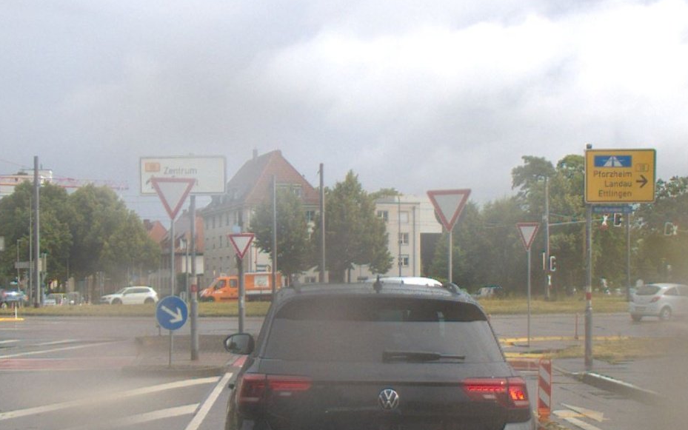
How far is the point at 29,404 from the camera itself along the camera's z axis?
16.4 meters

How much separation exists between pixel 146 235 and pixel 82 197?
461 centimetres

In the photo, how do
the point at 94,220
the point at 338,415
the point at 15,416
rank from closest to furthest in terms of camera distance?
the point at 338,415 → the point at 15,416 → the point at 94,220

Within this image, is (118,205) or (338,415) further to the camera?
(118,205)

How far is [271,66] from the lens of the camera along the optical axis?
2553 cm

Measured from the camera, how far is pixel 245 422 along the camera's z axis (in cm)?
619

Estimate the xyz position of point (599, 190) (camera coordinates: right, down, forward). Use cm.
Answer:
(546, -49, 2572)

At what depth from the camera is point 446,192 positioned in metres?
21.5

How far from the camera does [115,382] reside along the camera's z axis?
19525 millimetres

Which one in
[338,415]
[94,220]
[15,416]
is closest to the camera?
[338,415]

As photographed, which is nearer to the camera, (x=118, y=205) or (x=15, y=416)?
(x=15, y=416)

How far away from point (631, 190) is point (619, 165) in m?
0.57

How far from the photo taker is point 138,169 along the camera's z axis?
25.0 metres

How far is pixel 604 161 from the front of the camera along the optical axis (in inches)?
1014

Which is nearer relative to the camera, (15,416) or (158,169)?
(15,416)

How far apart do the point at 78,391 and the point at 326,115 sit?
6450mm

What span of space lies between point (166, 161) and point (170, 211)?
4317 millimetres

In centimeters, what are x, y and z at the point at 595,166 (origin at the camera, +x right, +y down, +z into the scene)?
(537, -99, 2577)

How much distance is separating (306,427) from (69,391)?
12862 mm

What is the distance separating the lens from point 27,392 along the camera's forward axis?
18364 millimetres

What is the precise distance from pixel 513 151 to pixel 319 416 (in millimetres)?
20206

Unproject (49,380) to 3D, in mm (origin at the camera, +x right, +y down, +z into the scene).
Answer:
(-5146, 2752, 20734)

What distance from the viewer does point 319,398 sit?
6.21 metres
